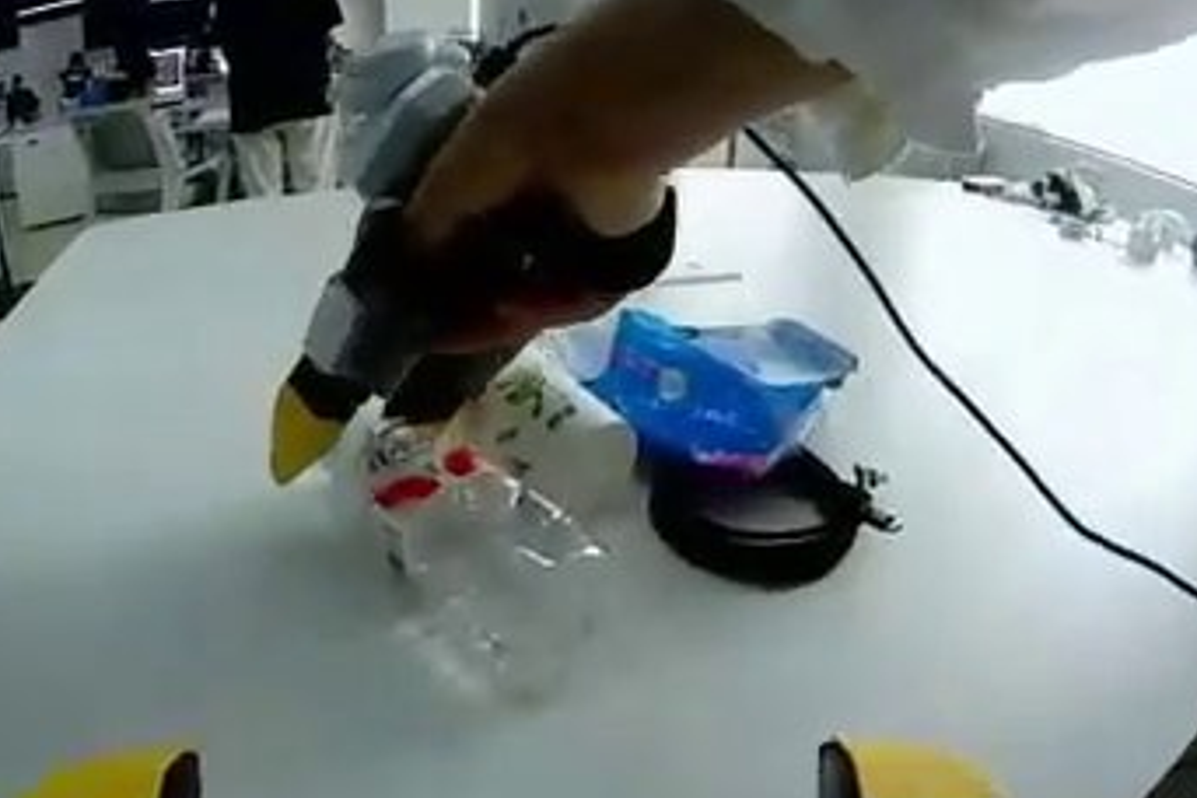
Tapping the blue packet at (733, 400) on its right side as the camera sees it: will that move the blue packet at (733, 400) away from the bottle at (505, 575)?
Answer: No.
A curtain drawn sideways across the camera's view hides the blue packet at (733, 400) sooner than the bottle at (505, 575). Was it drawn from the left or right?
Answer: Right.
